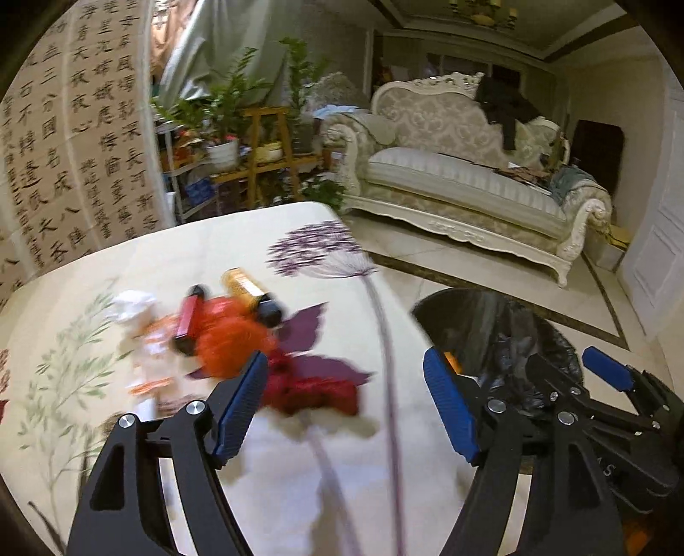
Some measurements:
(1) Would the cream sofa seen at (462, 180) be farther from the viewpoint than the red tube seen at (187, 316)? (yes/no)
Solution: yes
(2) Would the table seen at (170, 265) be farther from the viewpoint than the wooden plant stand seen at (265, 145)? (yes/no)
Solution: no
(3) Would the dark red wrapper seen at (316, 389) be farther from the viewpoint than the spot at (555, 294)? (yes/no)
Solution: no
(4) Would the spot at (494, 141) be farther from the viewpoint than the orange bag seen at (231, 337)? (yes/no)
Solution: yes
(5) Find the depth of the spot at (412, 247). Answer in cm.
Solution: 148.6
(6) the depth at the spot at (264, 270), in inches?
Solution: 10.5
